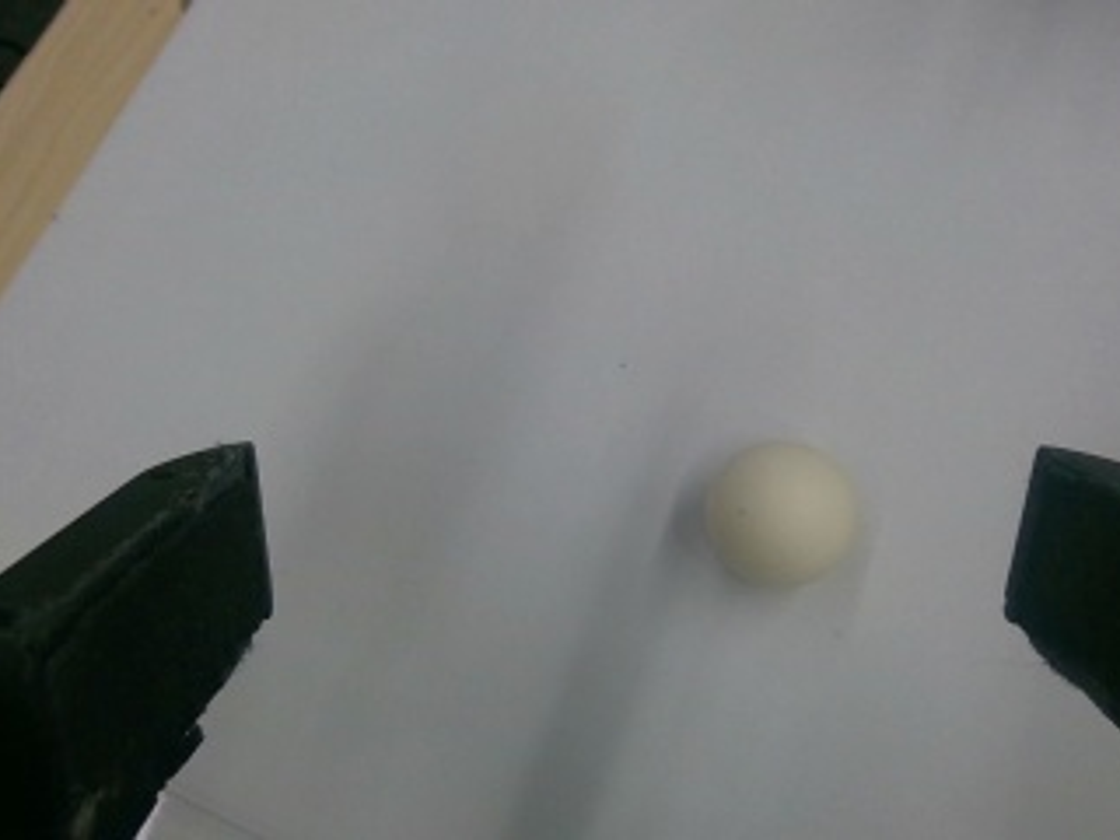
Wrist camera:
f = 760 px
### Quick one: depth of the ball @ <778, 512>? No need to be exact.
Approximately 0.20 metres.

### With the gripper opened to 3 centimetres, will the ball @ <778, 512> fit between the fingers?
No.

